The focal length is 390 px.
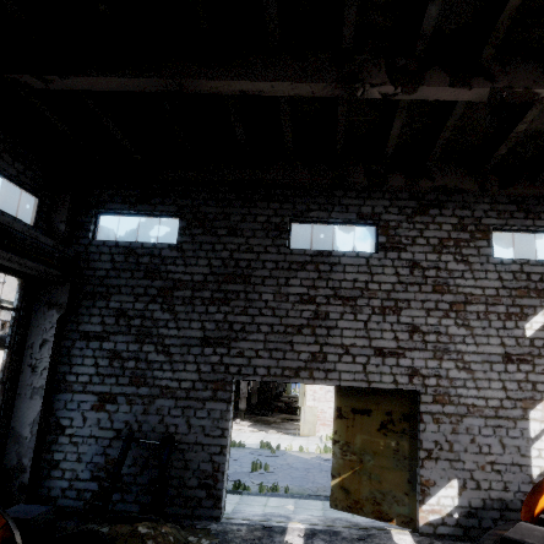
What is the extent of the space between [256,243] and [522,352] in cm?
869

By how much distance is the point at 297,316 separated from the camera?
11.9 meters

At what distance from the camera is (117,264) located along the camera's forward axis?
42.8 ft

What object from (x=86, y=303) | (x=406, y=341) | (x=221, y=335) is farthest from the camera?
(x=86, y=303)

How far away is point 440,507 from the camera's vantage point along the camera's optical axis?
10.0m

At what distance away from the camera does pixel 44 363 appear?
12091 mm

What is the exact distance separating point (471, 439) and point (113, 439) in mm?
10347

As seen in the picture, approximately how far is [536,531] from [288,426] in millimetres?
28709

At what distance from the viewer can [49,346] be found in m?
12.2

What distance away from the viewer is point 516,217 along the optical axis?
11829 mm

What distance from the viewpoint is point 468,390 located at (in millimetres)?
10727

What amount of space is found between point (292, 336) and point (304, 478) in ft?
28.9

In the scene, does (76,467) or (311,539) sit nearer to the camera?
(311,539)

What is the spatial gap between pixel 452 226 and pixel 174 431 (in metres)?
10.5

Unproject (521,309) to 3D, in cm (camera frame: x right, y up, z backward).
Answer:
(752, -113, -1111)

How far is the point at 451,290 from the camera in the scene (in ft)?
37.8

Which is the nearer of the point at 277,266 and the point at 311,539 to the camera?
the point at 311,539

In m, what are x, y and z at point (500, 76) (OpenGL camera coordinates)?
(4.72, 4.01, -7.93)

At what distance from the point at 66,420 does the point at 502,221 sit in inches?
576

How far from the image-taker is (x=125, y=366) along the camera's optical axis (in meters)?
12.2

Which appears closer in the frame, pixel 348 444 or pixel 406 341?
pixel 406 341

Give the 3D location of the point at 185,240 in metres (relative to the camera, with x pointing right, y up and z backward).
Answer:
(-2.71, 0.96, -12.98)

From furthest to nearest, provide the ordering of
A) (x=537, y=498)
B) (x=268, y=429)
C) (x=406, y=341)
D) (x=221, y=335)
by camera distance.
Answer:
(x=268, y=429), (x=221, y=335), (x=406, y=341), (x=537, y=498)
